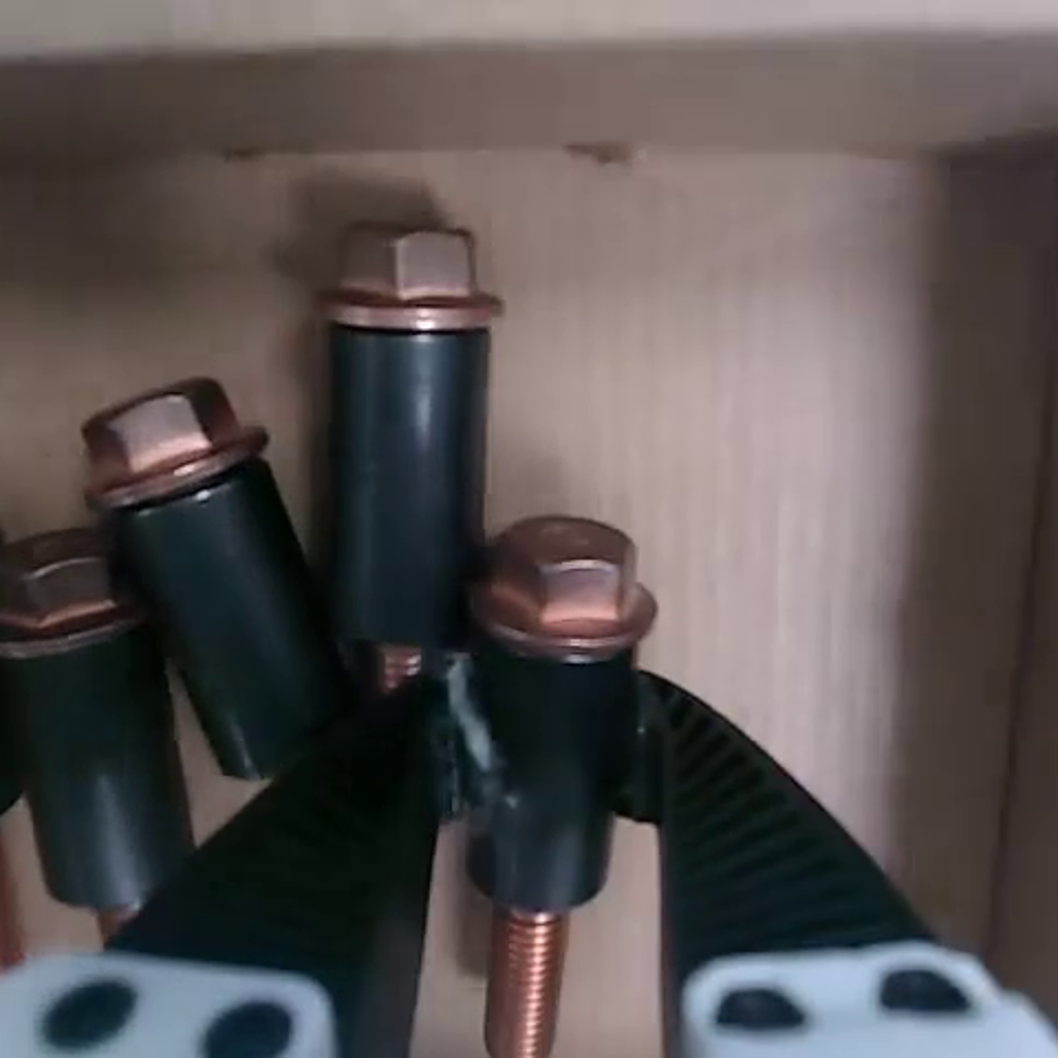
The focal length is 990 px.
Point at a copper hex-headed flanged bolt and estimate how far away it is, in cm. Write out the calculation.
Pixel: (408, 276)
Edge pixels: (412, 228), (412, 329)
Apparent size = 329 - 228 = 101 px
Real size ≈ 1.2 cm
Distance = focal length · real size / apparent size = 990 · 1.2 / 101 = 11.8 cm
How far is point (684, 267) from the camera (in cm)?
13.7
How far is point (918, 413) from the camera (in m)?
0.14
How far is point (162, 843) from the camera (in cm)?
13.4
